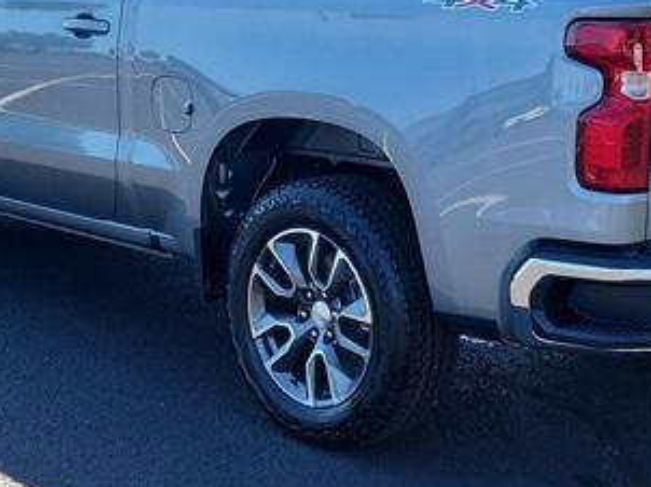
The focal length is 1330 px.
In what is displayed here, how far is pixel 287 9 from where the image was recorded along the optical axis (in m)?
4.22

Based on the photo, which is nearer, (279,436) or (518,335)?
(518,335)

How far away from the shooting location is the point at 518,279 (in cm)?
366

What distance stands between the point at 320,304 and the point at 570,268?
102 centimetres

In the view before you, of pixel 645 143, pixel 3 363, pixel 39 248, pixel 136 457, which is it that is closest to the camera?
pixel 645 143

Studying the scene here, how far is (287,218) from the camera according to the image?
4301 mm

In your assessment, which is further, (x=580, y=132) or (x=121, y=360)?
(x=121, y=360)

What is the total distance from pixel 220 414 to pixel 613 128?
184 centimetres

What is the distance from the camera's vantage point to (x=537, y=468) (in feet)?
13.8

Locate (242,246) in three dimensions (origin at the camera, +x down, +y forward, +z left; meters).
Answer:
(0.01, 4.46, 0.28)

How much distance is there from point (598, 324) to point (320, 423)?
1.03 meters

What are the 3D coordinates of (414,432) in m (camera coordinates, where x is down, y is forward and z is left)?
(0.63, 4.49, -0.30)

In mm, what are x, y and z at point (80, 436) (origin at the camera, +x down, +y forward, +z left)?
(632, 4445, 805)

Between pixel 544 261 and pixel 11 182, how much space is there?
2664 mm

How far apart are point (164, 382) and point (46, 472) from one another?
0.86 metres

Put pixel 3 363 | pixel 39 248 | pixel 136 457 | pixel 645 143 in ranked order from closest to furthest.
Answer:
pixel 645 143, pixel 136 457, pixel 3 363, pixel 39 248

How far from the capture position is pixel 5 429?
448 centimetres

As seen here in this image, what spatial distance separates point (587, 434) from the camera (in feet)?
14.8

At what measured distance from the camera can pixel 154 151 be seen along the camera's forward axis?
4.76 meters

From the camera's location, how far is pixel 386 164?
13.7ft

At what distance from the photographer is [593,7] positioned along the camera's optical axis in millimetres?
3448

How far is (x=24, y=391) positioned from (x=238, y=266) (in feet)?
3.18
